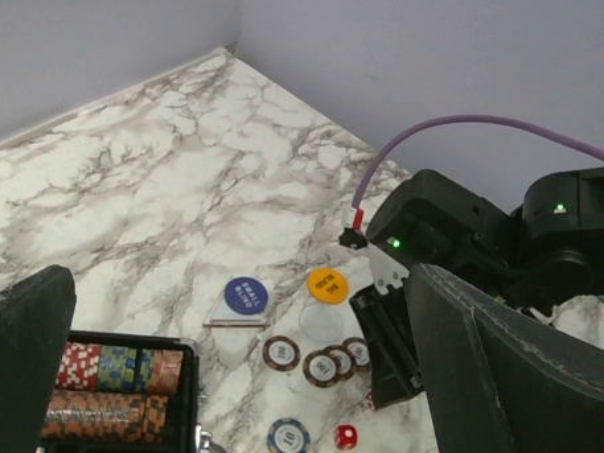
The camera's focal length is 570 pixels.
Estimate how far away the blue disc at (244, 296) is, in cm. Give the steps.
Real size: about 4.6 cm
Edges: (225, 296), (267, 296)
Size in pixels = 267 - 225 = 42 px
Depth = focal length * real size / size in pixels = 570 * 4.6 / 42 = 62.4 cm
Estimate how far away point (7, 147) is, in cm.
70.6
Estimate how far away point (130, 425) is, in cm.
46.5
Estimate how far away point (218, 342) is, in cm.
58.5
